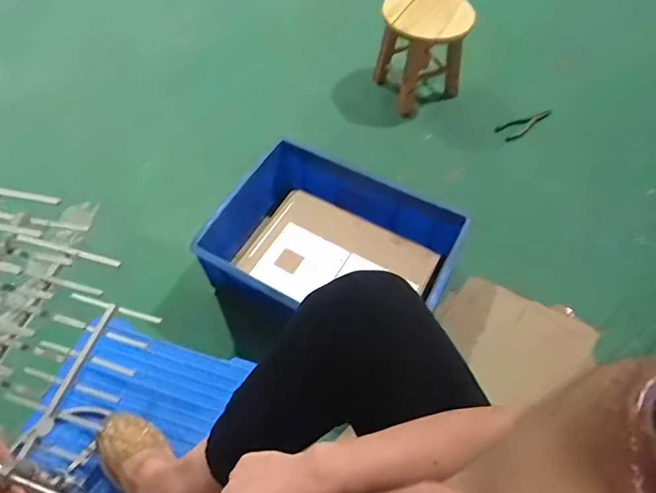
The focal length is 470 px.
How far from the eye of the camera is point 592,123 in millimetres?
678

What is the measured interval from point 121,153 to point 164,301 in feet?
3.044

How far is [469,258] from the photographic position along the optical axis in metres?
1.347

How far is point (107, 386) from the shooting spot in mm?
802

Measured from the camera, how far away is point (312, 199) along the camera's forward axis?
45.35 inches

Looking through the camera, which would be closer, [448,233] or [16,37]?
[448,233]

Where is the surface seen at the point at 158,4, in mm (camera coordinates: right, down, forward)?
(-545, -776, 1499)

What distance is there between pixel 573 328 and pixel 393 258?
39.1 centimetres

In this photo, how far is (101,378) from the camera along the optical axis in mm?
804

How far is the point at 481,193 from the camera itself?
118.9 cm

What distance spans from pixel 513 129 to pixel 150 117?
1251 mm

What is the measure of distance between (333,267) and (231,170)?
0.858m

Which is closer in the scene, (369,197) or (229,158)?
(369,197)

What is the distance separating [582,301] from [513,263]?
0.206 meters

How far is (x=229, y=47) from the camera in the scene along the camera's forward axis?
1.498 m

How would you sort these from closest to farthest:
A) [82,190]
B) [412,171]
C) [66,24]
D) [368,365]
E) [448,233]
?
1. [368,365]
2. [448,233]
3. [412,171]
4. [66,24]
5. [82,190]

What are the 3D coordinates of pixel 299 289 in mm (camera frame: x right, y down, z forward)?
(-61, 94, 1014)

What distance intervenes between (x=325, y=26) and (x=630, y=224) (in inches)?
38.06

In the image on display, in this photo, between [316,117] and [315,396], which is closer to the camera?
[315,396]

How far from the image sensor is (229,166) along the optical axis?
1735mm

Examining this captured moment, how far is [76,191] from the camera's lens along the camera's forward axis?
177.3cm

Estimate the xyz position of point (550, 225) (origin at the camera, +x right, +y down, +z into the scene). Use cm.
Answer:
(51.9, -5.0, 108.5)

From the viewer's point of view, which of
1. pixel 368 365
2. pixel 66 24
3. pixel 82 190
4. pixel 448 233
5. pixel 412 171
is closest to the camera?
pixel 368 365
